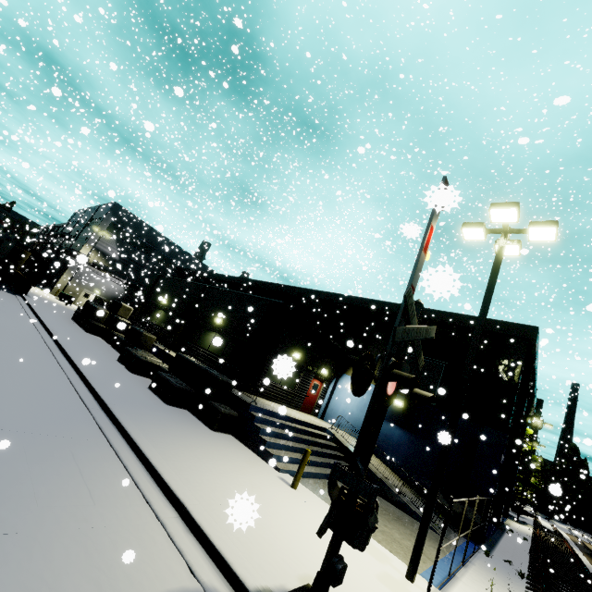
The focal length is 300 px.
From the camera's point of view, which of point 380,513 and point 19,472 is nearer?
point 19,472

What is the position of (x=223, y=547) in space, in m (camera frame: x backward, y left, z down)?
(-4.86, 1.19, 4.13)

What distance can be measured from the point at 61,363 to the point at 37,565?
33.1 feet

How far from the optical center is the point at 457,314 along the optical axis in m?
18.0

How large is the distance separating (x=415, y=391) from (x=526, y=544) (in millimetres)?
22965

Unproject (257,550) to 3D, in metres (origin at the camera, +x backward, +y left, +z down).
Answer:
(-5.24, 0.68, 4.51)

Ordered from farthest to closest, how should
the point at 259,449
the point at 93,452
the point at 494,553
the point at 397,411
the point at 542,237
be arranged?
the point at 397,411
the point at 494,553
the point at 259,449
the point at 542,237
the point at 93,452

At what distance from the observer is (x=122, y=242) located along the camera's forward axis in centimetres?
4353

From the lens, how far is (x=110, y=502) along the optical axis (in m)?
5.16

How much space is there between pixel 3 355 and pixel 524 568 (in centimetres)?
2202

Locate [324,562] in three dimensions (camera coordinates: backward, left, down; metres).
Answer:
(-4.48, -0.43, 4.04)

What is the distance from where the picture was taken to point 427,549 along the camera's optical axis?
9.66 meters

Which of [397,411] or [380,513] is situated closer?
[380,513]

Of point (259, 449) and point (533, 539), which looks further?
point (533, 539)

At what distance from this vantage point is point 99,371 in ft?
40.0

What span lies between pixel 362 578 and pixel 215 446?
18.0 feet

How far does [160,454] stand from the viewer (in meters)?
7.25

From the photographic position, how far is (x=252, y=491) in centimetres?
755

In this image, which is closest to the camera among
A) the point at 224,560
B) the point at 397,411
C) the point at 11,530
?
the point at 11,530

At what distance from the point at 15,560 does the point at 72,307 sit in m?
40.0

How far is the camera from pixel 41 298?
28516mm

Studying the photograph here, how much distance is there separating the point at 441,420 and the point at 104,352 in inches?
759

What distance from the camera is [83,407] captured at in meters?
8.63
